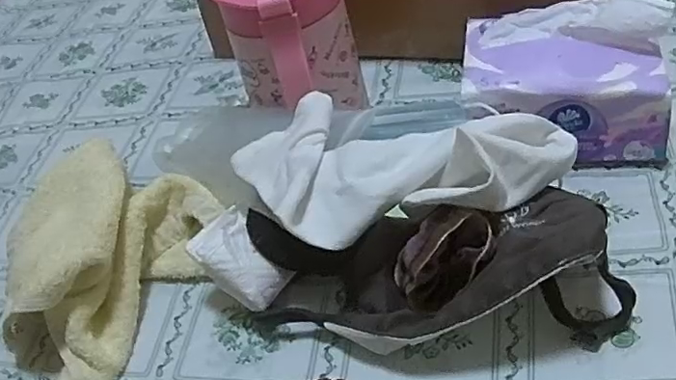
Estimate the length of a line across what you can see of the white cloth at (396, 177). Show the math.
Real size ~ 18.1 cm
Edge pixels: (231, 160), (535, 193)
Size in the image = sqrt((535 - 231)**2 + (193 - 160)**2) = 306 px
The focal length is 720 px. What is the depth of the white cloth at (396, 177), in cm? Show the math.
Distance from the camera = focal length * real size / size in the image = 720 * 18.1 / 306 = 42.6 cm
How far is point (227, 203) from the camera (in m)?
0.444
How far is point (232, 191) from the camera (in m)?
0.439
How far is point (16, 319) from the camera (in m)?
0.409
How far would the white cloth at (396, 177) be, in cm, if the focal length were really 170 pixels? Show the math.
Distance from the camera = focal length * real size / size in the image = 170 * 18.1 / 306 = 10.1 cm
